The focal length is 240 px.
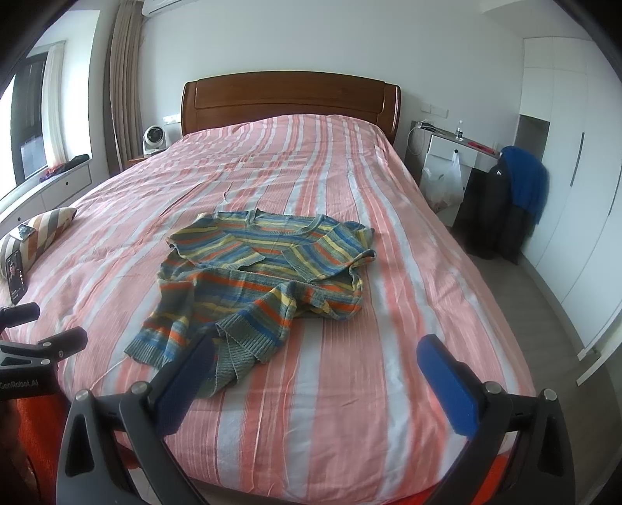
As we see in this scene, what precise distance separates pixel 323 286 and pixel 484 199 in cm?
168.1

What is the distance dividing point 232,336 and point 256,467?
15.5cm

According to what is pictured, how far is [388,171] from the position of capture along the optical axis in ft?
3.62

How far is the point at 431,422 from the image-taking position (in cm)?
21.3

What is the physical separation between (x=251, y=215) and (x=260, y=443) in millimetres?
482

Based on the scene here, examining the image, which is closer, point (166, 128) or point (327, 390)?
point (327, 390)

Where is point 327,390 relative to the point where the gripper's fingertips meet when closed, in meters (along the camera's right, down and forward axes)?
(0.012, 0.103, 0.115)

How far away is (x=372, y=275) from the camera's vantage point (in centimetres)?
41.7

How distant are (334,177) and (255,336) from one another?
73.0 centimetres

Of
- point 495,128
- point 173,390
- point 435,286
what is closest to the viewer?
point 173,390

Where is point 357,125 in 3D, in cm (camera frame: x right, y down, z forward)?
(28.2, -93.7, 136.8)

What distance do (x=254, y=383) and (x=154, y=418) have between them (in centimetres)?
20.8

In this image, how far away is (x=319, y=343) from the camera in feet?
0.96

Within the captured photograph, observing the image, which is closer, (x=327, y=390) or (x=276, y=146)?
(x=327, y=390)

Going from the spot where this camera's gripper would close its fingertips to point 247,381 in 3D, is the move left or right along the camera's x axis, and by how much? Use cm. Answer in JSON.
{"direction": "left", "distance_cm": 7.8}

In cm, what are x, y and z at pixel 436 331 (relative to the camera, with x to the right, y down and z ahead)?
(18.2, 9.5, 31.6)

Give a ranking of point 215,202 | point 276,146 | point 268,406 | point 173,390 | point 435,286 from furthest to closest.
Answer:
point 276,146 → point 215,202 → point 435,286 → point 268,406 → point 173,390

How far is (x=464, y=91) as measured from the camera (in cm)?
132.7

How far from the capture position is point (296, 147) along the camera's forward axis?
1244 mm

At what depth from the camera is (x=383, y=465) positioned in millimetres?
181

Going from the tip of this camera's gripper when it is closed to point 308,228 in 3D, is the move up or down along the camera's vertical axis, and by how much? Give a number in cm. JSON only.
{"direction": "up", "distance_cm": 11.9}

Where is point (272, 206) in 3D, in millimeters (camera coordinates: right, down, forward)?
(-110, -157, 601)

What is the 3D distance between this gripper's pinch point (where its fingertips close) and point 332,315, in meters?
0.17

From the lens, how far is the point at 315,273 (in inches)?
15.67

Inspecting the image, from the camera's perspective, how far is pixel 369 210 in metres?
0.59

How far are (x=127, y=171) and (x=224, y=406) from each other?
1.29 m
